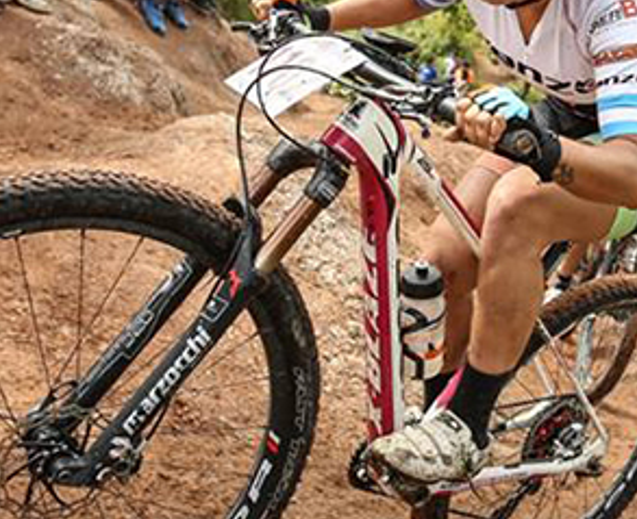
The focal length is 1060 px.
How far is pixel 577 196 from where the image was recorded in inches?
118

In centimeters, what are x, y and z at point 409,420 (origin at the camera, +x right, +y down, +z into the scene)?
(28, 50, 338)

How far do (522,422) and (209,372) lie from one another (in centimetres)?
140

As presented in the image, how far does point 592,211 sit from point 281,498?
1.30m

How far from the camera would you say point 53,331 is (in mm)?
4434

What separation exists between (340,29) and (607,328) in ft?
6.03

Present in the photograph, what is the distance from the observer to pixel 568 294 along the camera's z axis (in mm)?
3827

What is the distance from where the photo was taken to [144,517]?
3.43 metres

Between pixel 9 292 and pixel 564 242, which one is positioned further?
pixel 9 292

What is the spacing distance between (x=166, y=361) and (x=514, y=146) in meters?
1.02

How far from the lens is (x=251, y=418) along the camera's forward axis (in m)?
4.43

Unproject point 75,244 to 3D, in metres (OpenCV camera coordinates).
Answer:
(-1.11, -0.07, 4.77)

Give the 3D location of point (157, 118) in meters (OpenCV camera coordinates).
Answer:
(-1.25, -1.10, 8.08)

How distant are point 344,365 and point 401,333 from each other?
2103mm

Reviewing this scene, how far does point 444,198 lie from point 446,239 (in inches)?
11.3

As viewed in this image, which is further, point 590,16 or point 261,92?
point 590,16

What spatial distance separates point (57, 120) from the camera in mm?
6985

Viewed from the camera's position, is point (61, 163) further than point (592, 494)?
Yes

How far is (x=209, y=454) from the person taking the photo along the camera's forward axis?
4.12 m

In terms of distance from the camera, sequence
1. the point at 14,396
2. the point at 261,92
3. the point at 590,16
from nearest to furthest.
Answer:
the point at 261,92, the point at 590,16, the point at 14,396

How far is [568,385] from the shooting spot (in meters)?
3.91

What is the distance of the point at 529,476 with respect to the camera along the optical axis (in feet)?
12.6

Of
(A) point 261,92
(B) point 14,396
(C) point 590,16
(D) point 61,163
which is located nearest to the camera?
(A) point 261,92
